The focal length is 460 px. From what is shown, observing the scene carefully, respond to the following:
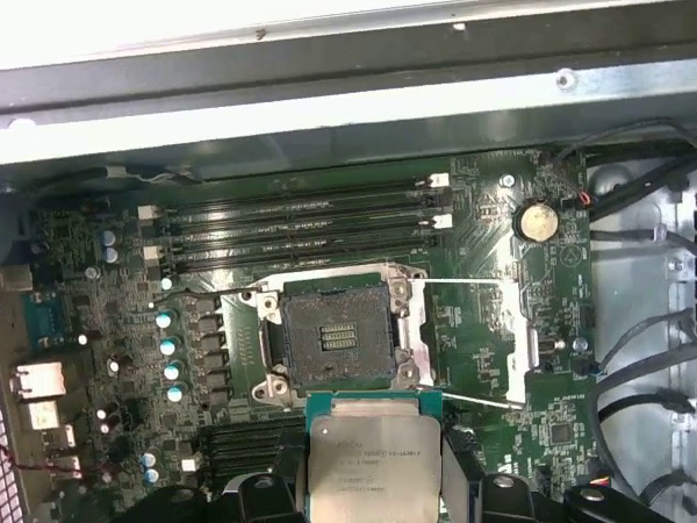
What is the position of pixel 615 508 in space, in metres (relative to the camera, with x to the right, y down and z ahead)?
(0.060, 0.055, 0.101)

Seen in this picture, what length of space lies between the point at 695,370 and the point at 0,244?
37.0 centimetres

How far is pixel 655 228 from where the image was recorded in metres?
0.26

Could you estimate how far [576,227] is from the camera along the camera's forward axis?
0.25 meters

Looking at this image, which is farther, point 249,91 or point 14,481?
point 14,481

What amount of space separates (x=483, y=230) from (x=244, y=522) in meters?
0.20

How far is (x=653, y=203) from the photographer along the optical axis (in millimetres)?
270

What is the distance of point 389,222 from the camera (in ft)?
0.81

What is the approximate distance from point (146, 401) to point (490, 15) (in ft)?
0.82

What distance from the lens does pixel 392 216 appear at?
0.25m

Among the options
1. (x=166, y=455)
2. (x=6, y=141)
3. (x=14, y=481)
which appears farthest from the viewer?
(x=166, y=455)

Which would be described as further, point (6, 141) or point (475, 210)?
point (475, 210)

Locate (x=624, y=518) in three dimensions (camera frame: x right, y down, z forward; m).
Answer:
(0.060, 0.056, 0.097)

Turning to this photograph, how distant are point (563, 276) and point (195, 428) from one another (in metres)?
0.23

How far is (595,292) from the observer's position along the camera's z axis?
271mm

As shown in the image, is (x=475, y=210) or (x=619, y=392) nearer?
(x=475, y=210)

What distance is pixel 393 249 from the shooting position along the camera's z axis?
0.25 meters

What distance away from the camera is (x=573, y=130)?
0.697 ft

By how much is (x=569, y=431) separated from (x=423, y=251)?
5.37 inches

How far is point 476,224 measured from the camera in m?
0.25

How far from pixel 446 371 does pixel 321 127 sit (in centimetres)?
19.3

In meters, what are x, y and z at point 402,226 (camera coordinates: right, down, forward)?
(0.029, -0.019, 0.247)

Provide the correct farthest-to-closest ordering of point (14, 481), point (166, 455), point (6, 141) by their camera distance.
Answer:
1. point (166, 455)
2. point (14, 481)
3. point (6, 141)
